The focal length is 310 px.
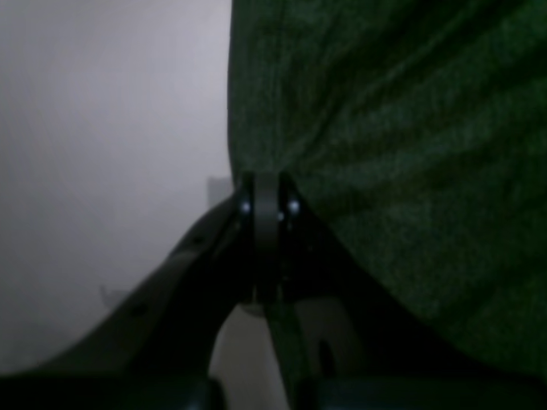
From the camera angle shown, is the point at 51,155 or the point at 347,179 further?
the point at 51,155

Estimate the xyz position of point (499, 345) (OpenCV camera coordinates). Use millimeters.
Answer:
(95, 59, 131)

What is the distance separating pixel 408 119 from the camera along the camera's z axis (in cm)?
12.0

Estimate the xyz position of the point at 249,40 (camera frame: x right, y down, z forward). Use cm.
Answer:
(-0.9, -6.3, 11.8)

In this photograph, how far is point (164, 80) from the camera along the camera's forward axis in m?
0.141

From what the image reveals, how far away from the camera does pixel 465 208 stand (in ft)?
0.411

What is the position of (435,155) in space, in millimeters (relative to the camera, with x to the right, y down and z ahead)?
(63, -19, 122)

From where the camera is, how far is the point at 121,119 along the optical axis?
0.507 feet

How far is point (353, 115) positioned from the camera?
122 mm

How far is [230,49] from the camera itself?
12.5 centimetres

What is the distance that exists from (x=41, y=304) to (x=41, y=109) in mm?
141

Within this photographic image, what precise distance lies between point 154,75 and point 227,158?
0.168 feet

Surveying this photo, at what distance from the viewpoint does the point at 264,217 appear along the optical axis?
0.319 feet

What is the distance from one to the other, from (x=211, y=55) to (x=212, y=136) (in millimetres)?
34

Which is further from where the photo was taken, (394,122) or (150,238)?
(150,238)

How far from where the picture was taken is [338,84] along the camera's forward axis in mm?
119

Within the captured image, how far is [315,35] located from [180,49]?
0.197 ft

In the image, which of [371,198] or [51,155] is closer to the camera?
[371,198]

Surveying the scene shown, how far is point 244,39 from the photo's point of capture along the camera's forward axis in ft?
0.391

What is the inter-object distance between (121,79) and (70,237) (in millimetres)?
106

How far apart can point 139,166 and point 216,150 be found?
1.82 inches
